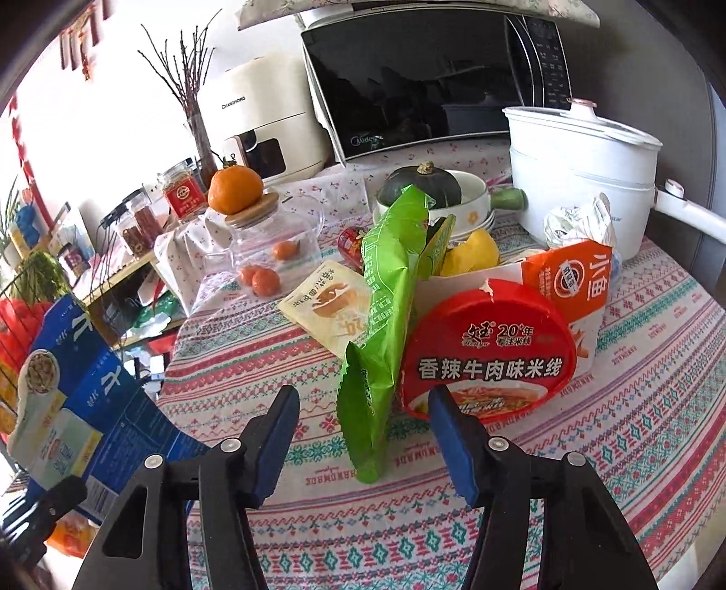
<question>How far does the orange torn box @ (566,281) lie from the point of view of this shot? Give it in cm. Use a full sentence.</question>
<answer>The range from the camera to the orange torn box @ (566,281) is 12.8cm.</answer>
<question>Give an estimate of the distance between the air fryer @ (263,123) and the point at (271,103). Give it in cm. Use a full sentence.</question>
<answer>The estimated distance from the point at (271,103) to the air fryer @ (263,123) is 4.3cm.</answer>
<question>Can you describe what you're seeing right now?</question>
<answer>I see a table with a patterned cloth holding food packets, a glass jar, a pot and kitchen appliances, with dark gripper fingers in the foreground.</answer>
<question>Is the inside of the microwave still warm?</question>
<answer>I can't tell its temperature from a picture.</answer>
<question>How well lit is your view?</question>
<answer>Bright, especially at the upper left</answer>
